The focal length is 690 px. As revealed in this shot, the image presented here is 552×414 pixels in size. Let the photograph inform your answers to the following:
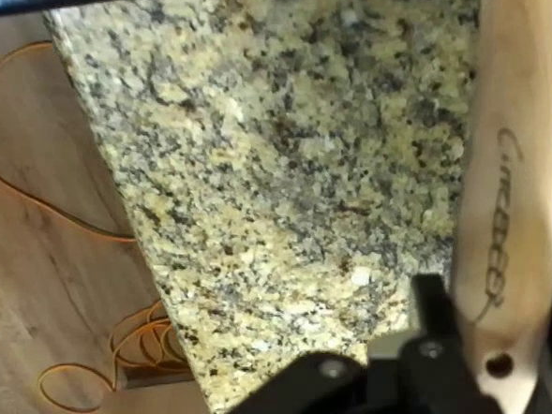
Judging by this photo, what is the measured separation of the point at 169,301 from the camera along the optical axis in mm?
470

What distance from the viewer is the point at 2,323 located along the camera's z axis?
1737 millimetres

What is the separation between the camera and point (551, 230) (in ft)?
0.475

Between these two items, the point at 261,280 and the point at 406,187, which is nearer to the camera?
the point at 406,187

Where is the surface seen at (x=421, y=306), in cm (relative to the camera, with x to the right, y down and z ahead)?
(3.2, 2.2, 14.8)

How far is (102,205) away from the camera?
4.975ft

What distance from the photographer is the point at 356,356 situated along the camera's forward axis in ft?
1.630

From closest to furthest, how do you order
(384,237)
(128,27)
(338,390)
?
(338,390)
(128,27)
(384,237)

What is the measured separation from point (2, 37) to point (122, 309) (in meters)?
0.671

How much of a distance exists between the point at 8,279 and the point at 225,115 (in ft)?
4.605

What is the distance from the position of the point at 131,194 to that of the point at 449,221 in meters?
0.192

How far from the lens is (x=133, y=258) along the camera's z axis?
1.601 metres

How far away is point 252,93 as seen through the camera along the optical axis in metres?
0.377

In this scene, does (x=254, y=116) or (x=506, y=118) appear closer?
(x=506, y=118)

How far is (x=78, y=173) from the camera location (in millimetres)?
1472

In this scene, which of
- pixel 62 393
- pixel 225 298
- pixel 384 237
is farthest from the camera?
pixel 62 393

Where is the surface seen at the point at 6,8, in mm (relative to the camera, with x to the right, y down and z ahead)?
(-103, -76, 291)

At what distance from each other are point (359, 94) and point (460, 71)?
0.055 m

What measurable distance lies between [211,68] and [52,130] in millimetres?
1121

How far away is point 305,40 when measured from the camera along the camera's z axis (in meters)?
0.357

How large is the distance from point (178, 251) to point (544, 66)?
326 mm

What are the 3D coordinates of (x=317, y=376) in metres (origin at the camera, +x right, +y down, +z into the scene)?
(0.007, 0.029, 0.116)

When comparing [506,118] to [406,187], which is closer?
[506,118]
